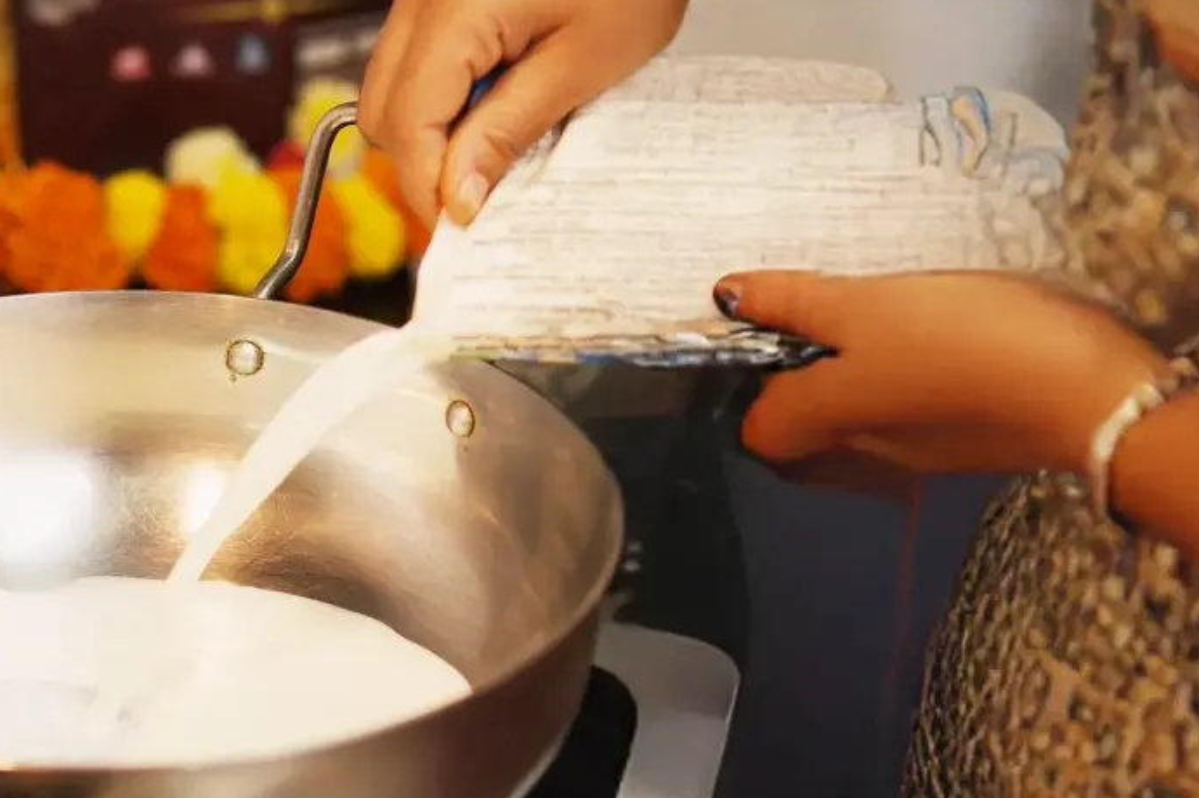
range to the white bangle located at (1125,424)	0.96 metres
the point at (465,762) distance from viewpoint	0.92 metres
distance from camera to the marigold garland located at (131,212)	1.44 metres
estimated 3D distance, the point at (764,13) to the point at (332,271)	0.25 metres
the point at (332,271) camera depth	1.44 metres
